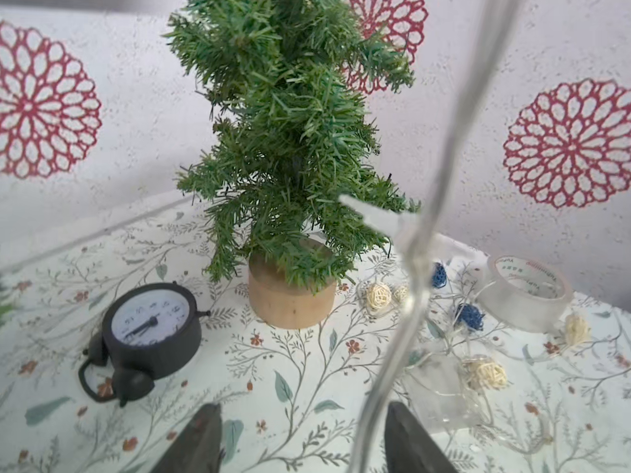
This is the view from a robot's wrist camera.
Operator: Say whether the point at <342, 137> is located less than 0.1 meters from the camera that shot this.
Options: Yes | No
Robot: No
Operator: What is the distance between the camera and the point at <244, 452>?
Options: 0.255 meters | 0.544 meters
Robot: 0.255 meters
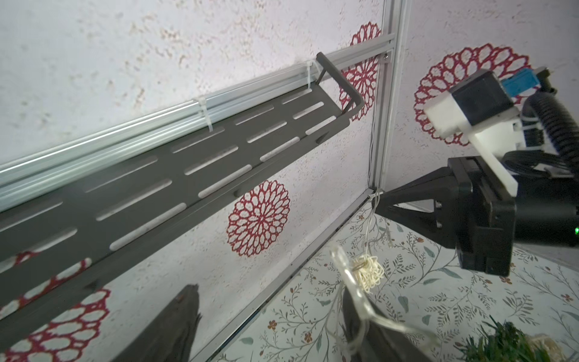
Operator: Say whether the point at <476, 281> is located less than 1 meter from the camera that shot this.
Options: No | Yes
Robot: Yes
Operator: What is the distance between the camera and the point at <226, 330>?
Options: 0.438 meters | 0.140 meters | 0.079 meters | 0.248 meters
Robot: 0.438 meters
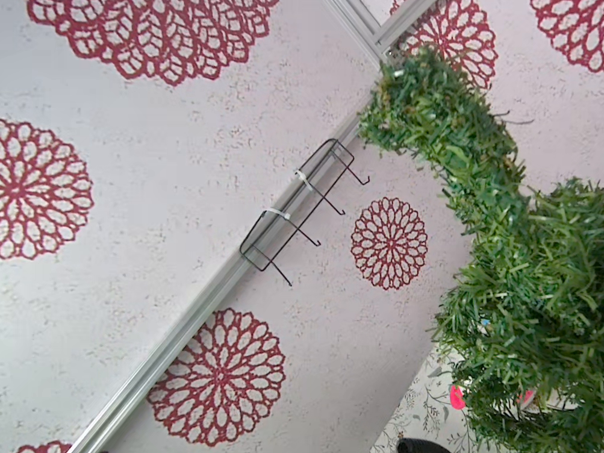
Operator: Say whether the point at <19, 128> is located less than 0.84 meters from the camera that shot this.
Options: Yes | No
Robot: Yes
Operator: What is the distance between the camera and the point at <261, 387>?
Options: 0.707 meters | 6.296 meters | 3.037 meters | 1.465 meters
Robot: 0.707 meters
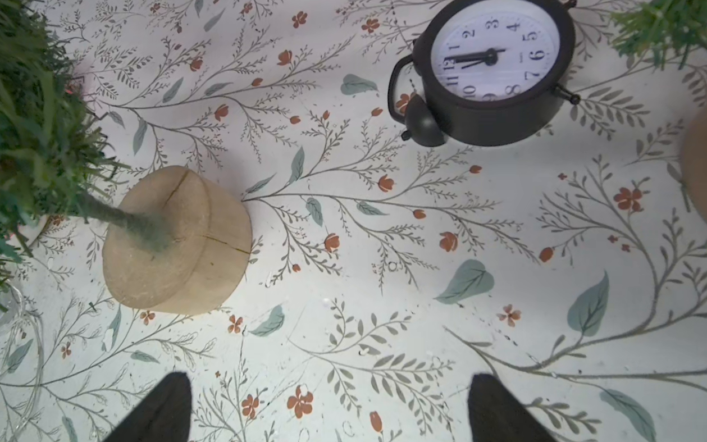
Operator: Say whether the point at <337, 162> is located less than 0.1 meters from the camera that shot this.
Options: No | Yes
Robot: No
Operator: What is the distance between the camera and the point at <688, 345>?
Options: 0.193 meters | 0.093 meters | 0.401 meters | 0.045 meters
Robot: 0.193 meters
